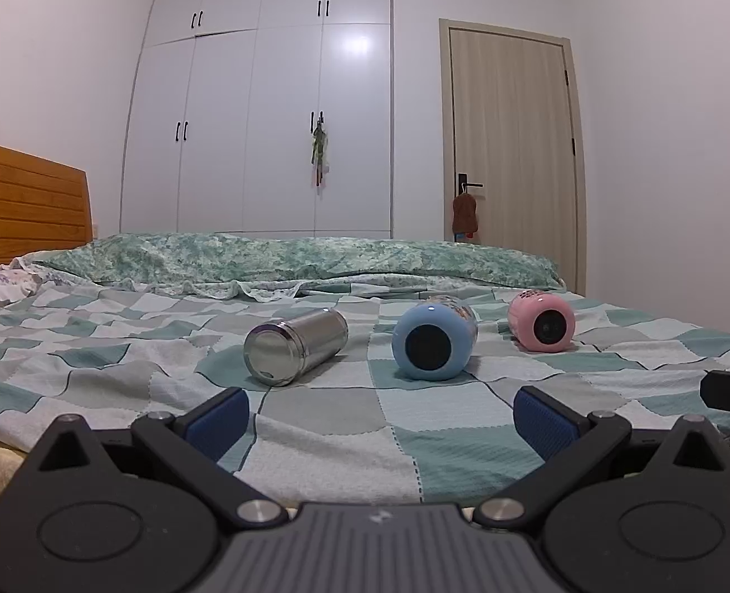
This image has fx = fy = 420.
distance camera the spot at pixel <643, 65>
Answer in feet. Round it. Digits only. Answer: 5
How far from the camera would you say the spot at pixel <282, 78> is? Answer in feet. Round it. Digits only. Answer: 7
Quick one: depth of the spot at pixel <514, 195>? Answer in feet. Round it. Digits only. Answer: 8
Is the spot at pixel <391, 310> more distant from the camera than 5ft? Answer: no
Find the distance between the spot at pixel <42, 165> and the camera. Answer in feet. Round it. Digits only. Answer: 5
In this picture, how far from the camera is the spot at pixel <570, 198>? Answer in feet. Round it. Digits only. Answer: 8
